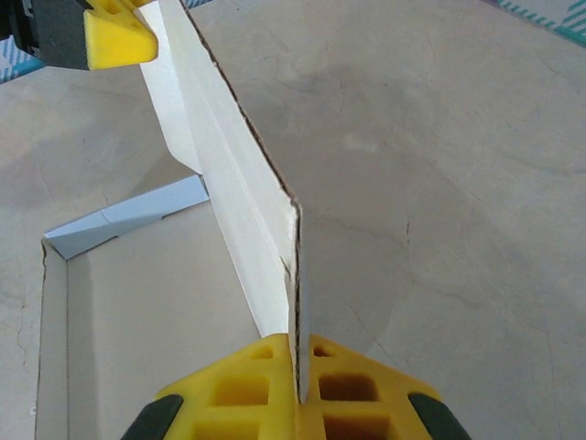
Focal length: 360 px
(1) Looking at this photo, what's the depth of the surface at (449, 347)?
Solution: around 21.2 centimetres
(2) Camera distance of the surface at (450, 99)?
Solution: around 33.5 centimetres
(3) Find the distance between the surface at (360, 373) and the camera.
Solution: around 7.0 centimetres
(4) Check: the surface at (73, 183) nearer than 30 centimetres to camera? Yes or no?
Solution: no
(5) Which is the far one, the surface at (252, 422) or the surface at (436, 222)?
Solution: the surface at (436, 222)
